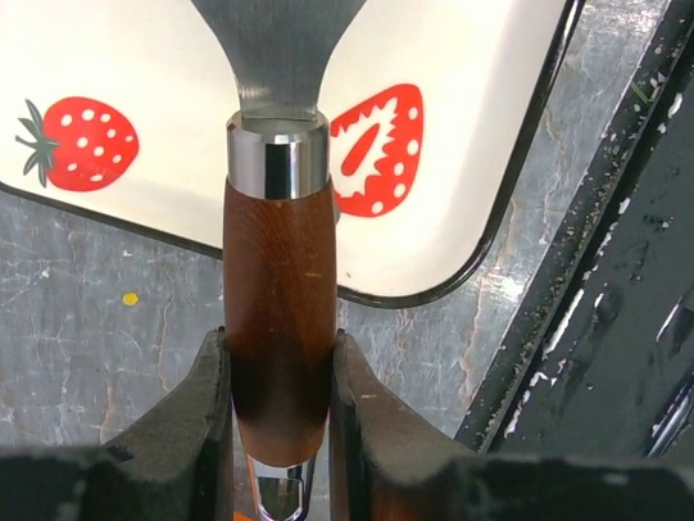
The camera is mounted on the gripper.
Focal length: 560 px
Which is the more faraway one, the scraper at (280, 222) or the tray at (103, 42)? Answer in a sentence.
=> In this photo, of the scraper at (280, 222) and the tray at (103, 42), the more distant one is the tray.
Judge whether pixel (60, 281) lies more than 0.61 meters away from the camera. Write 1 for yes and 0 for no.
=> 0
What's the depth of pixel (289, 119) in this frame? Answer in a sentence.
=> From the viewpoint of this photo, pixel (289, 119) is 0.102 meters away.
When you look at this picture and think about how far things are from the camera, which would you say is nearer, pixel (253, 259) or pixel (556, 452)? Answer in a sentence.
=> For pixel (253, 259) versus pixel (556, 452), closer to the camera is pixel (253, 259).
Does pixel (677, 389) fall at a range of less than 0.4 meters from the camera? Write 1 for yes and 0 for no.
=> 1
Estimate depth: pixel (493, 113). Answer in a sentence.
=> The range from the camera to pixel (493, 113) is 0.230 meters.
Has pixel (649, 128) got more than 0.46 meters of space between it and the camera? Write 1 for yes and 0 for no.
=> 0
